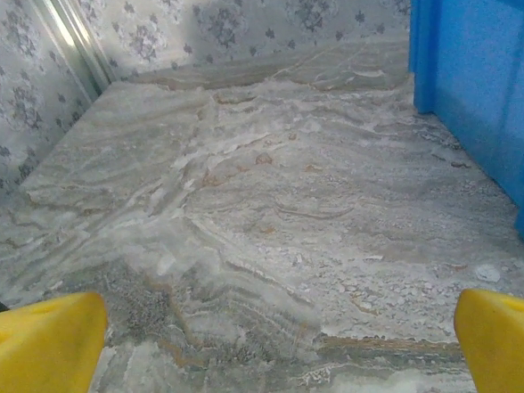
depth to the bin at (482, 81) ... 19.4 centimeters.
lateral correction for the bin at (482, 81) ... Right.
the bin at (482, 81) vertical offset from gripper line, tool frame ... 3.8 centimeters up.
